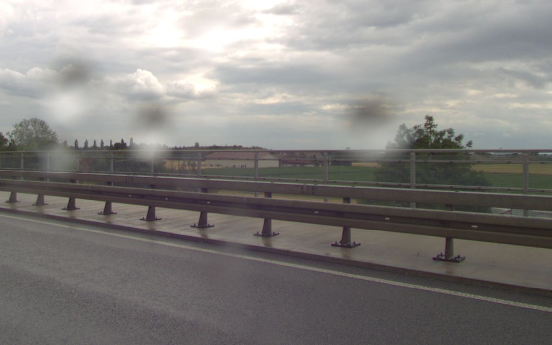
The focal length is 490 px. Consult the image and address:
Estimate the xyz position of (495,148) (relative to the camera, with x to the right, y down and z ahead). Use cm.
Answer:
(371, -42, 927)

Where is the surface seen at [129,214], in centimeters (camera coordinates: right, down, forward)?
(-310, 88, 1023)

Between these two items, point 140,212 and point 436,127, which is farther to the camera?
point 436,127

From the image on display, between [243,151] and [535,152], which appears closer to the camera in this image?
[535,152]

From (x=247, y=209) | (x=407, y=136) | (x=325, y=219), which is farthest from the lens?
(x=407, y=136)

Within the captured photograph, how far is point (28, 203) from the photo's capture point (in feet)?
38.8

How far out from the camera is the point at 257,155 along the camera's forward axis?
38.7 ft

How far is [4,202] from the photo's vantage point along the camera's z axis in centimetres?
1235

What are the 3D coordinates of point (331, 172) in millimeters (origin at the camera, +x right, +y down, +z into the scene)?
(1147, -4, 10927)

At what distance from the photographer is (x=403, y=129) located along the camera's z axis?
3773 centimetres

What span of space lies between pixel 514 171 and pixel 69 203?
28.6ft

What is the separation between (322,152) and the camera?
11.0 metres

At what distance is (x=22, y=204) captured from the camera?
38.7ft

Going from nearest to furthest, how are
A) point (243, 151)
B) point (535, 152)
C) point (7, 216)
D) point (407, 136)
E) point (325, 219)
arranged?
point (325, 219)
point (535, 152)
point (7, 216)
point (243, 151)
point (407, 136)

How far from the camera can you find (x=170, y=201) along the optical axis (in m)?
8.67

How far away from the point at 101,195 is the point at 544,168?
310 inches

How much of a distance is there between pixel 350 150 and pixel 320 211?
3.80 metres

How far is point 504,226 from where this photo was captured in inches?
239

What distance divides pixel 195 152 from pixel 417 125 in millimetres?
29081

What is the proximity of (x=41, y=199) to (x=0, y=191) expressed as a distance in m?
1.55

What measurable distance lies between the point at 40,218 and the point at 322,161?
613cm

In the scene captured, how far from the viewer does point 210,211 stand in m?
8.16

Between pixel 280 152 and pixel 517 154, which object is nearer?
pixel 517 154
